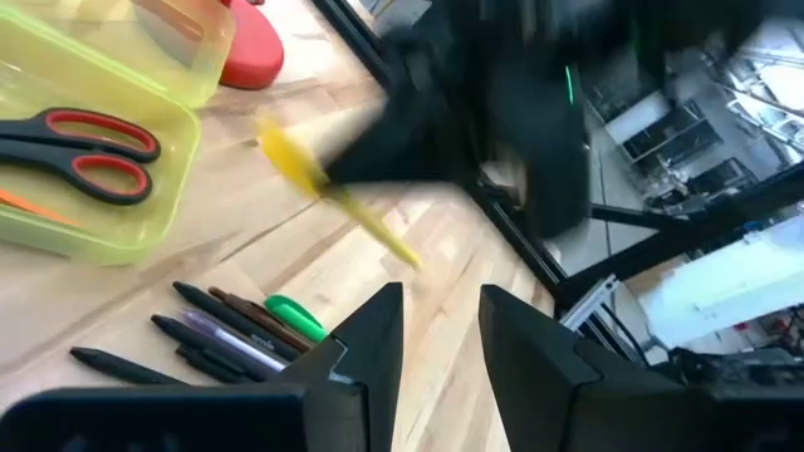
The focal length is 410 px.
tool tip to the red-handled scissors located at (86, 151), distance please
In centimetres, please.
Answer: 28.6 centimetres
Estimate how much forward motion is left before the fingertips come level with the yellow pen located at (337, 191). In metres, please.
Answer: 0.107 metres
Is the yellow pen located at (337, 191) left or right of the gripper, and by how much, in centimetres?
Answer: left 4.6 centimetres
